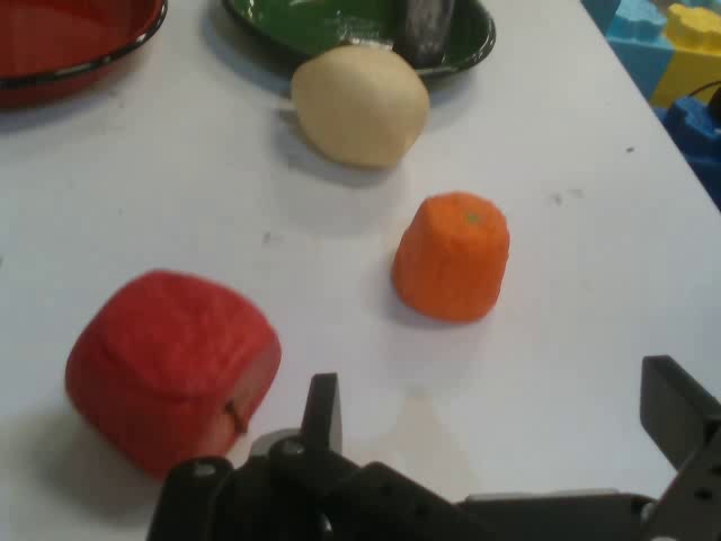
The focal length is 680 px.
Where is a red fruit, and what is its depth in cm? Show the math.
Location: (172, 367)
Edge pixels: (112, 443), (237, 292)
Span in pixels = √((237 - 112)² + (443 - 292)²) = 196 px
Real span ≈ 7.0 cm
Distance = focal length × real span / span in pixels = 680 × 7.0 / 196 = 24.3 cm
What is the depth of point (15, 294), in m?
0.317
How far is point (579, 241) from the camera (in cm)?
43.0
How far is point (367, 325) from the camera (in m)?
0.346
